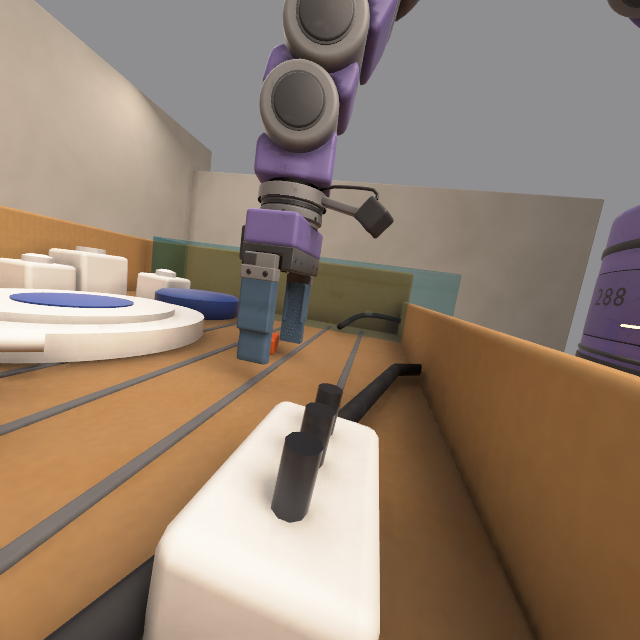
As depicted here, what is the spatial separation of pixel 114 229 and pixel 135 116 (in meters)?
0.717

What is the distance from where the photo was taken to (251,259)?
228 mm

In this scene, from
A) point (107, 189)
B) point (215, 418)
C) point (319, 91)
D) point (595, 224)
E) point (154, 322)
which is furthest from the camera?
point (595, 224)

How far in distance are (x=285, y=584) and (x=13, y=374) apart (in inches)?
10.00

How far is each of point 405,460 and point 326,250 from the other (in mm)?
2030

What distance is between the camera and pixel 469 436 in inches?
6.12

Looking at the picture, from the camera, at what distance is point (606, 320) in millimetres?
363

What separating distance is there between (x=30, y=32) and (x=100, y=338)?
1897mm

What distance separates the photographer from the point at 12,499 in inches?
3.99

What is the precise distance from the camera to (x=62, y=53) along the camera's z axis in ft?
4.264

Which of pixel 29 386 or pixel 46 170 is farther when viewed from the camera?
pixel 46 170

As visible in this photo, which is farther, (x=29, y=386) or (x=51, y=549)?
(x=29, y=386)

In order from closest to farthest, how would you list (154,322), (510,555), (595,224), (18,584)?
(18,584) → (510,555) → (154,322) → (595,224)

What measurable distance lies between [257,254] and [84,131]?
1943 mm

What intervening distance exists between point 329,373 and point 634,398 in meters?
0.246

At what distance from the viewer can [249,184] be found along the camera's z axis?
2169mm

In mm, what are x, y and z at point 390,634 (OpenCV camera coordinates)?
(20, 89, 77)

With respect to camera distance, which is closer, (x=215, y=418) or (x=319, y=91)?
(x=215, y=418)

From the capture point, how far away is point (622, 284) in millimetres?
347

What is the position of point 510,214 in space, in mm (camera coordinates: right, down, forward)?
(1269, -703, 1822)

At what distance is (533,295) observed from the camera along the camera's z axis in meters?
1.841

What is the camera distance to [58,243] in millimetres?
583

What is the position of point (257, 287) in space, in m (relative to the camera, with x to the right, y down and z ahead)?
(-0.052, -0.027, 0.230)
